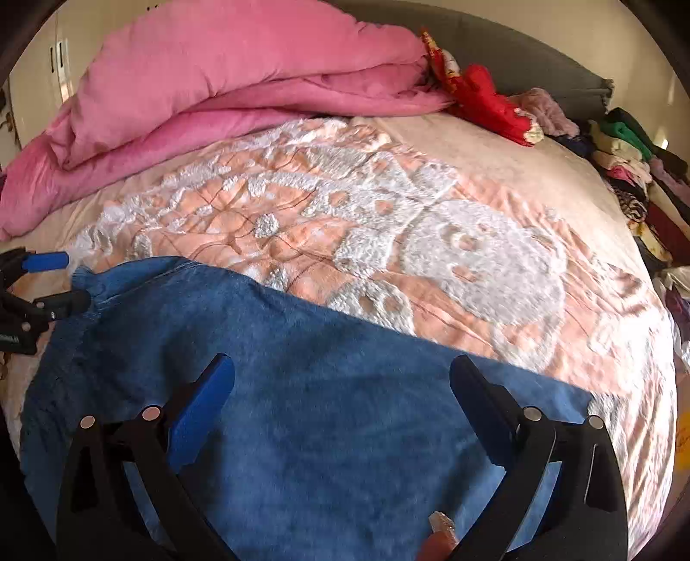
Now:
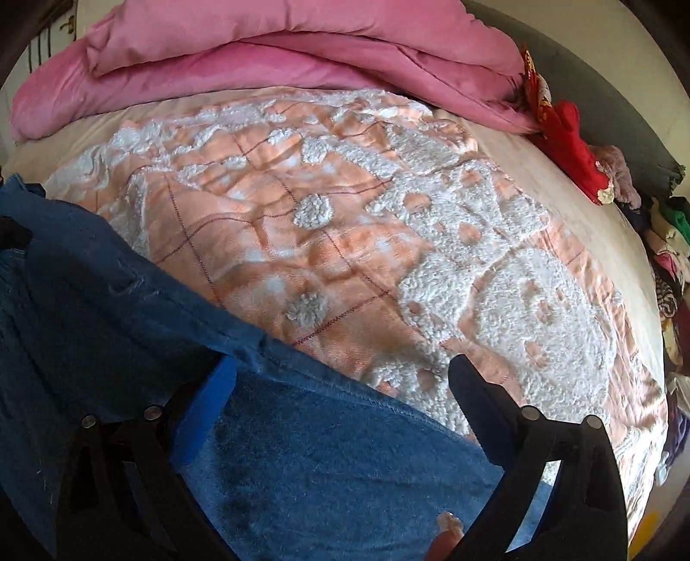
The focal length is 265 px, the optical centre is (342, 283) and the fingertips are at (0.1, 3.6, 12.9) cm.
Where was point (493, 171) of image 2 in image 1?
[402, 154]
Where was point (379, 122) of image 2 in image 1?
[300, 149]
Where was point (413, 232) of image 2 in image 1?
[339, 219]
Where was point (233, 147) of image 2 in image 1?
[200, 200]
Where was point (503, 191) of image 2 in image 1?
[409, 167]
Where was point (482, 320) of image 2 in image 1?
[405, 260]
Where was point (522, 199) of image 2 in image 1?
[426, 167]
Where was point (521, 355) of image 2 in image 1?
[449, 277]
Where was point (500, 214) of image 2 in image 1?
[413, 185]
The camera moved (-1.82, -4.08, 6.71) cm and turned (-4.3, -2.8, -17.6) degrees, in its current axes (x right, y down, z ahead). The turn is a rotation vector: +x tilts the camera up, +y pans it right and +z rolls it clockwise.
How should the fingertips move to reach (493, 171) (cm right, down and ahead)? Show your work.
Same point in image 1: (402, 154)
Lens distortion: too large to triangulate
Depth ≈ 22.4 cm
Right of the camera ≈ 15.6 cm
Down from the camera ≈ -11.6 cm
From the fingertips = (right, down, depth) - fingertips = (15.6, -11.6, 22.4) - (0.1, 3.6, 12.9) = (15.5, -15.2, 9.5) cm
Between the fingers? no
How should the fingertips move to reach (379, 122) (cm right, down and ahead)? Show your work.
Same point in image 1: (300, 149)
Lens distortion: too large to triangulate
Depth ≈ 23.1 cm
Right of the camera ≈ 3.8 cm
Down from the camera ≈ -16.3 cm
From the fingertips = (right, down, depth) - fingertips = (3.8, -16.3, 23.1) - (0.1, 3.6, 12.9) = (3.7, -19.9, 10.2) cm
Between the fingers? no
